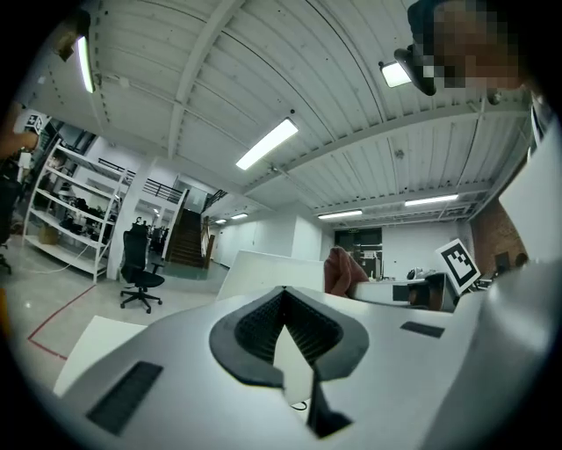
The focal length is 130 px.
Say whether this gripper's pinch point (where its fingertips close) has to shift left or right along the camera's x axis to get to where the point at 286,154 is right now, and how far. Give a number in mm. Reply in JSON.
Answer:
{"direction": "right", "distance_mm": 98}

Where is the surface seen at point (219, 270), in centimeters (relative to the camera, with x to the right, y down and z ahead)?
(-224.3, 174.0, 450.4)

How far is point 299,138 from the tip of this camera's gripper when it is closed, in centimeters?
217.8

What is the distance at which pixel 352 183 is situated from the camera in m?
2.546

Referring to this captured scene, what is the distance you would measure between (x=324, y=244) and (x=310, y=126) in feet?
11.875

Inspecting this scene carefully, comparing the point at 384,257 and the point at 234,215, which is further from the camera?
the point at 234,215

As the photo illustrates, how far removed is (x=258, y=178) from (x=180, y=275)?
3149 millimetres

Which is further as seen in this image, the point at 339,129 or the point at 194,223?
the point at 194,223

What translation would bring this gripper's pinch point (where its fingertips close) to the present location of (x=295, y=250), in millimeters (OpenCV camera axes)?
(374, 636, 3246)

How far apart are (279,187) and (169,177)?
6.051 m

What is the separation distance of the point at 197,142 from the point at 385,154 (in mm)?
3319

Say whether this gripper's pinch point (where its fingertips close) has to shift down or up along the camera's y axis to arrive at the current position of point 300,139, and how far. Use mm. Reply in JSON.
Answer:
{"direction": "up", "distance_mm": 1338}

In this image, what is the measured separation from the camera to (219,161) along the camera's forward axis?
255.5 centimetres

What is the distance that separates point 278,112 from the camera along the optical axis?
1.435 meters

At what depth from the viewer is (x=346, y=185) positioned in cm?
267.4

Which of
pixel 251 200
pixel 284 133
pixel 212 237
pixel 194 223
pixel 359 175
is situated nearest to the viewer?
pixel 284 133

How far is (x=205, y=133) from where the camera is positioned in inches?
72.38

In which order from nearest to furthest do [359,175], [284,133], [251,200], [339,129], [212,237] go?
[284,133], [339,129], [359,175], [251,200], [212,237]

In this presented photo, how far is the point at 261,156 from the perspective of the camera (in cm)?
174.4

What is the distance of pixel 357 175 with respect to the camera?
2279 mm

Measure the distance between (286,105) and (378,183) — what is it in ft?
7.456

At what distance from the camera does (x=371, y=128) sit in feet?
4.317

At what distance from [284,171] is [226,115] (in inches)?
50.91

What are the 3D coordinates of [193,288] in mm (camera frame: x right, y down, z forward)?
(-1916, 1443, 2439)

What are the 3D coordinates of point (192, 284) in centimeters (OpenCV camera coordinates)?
(-206.9, 144.0, 262.7)

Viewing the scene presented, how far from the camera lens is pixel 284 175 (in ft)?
7.775

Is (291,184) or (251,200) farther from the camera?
(251,200)
